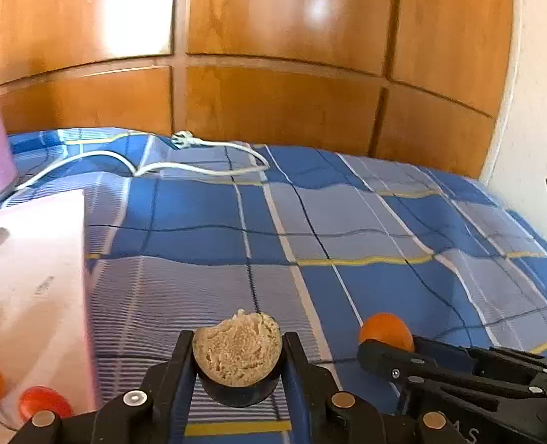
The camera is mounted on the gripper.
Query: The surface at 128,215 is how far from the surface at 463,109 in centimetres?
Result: 72.8
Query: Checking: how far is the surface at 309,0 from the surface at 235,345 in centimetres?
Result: 55.1
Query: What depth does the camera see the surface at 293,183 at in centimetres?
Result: 42.1
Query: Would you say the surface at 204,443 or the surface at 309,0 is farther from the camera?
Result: surface at 309,0
